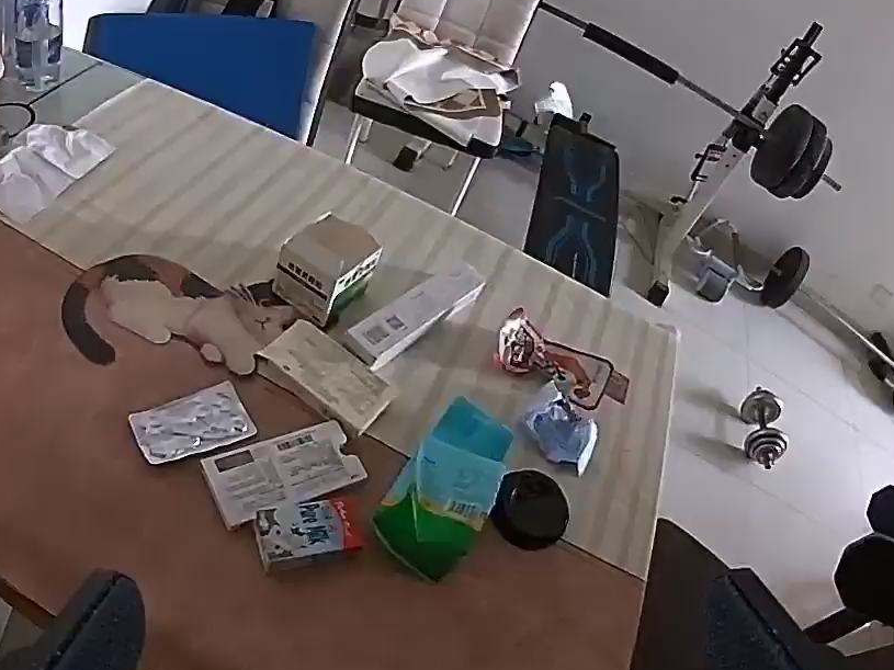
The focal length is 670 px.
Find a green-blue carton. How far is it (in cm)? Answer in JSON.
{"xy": [445, 500], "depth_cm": 61.9}
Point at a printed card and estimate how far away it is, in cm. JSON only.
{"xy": [281, 473], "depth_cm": 61.9}
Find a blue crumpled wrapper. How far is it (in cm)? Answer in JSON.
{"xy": [563, 429], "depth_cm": 75.0}
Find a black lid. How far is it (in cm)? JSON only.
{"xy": [530, 508], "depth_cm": 68.0}
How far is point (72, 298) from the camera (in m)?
0.661
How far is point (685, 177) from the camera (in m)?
2.499
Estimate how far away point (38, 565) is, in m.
0.491
